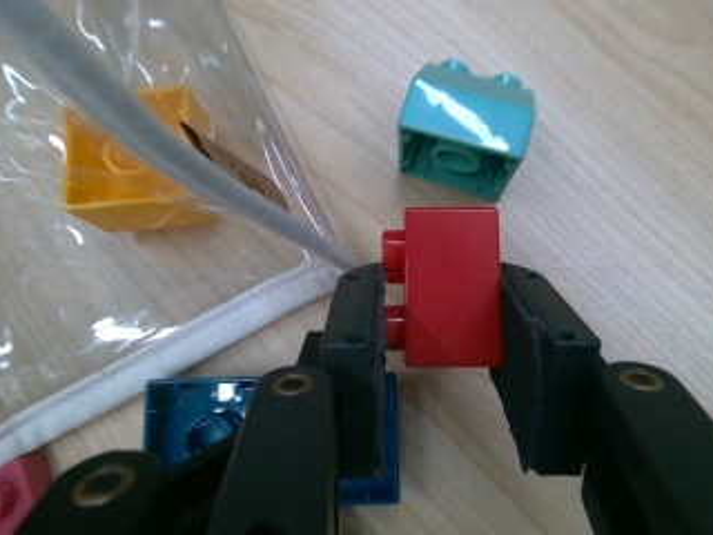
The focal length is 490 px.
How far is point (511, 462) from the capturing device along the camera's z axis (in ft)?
0.42

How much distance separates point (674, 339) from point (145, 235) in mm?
157

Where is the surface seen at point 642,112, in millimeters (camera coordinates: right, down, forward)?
(89, -48, 143)

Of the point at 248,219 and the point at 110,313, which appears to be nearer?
the point at 248,219

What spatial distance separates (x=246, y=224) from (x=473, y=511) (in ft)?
0.34

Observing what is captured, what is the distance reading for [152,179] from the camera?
12.7 centimetres

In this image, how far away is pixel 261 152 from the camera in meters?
0.15

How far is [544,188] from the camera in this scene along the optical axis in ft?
0.47

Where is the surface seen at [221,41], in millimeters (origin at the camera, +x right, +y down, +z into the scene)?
(-43, -74, 161)

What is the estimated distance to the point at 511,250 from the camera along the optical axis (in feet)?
0.46

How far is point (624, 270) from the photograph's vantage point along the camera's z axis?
135mm

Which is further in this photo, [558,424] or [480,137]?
[480,137]

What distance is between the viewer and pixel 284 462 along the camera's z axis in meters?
0.05

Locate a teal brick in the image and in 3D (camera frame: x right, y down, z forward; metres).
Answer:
[466,128], at (0.027, -0.033, 0.114)

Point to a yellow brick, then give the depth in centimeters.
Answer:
(119, 161), 12.9 centimeters

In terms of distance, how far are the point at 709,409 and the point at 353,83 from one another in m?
0.14

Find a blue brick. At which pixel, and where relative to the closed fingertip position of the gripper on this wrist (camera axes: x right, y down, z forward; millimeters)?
(197, 420), offset (-58, 32, 14)

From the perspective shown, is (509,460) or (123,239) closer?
(509,460)

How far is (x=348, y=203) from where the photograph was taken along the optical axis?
0.15m

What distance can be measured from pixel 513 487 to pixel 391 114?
11.4 centimetres

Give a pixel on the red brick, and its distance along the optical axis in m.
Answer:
(455, 286), 0.094 m
